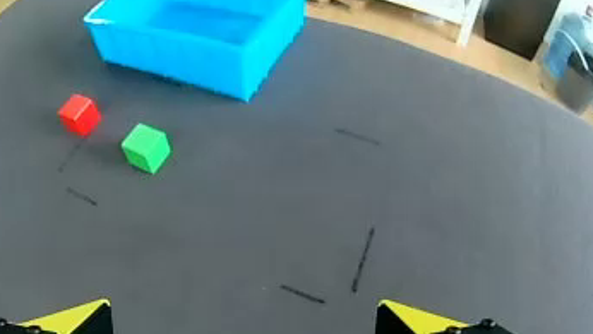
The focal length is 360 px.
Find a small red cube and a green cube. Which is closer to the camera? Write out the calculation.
Small red cube: pixel (79, 115), depth ≈ 34.6 cm
Green cube: pixel (148, 149), depth ≈ 31.5 cm
Compare the depths: 31.5 < 34.6
Closer: green cube
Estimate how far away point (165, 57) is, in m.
0.369
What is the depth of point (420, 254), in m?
0.274
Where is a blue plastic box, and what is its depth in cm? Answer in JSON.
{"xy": [209, 26], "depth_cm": 45.0}
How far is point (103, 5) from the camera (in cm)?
38.4
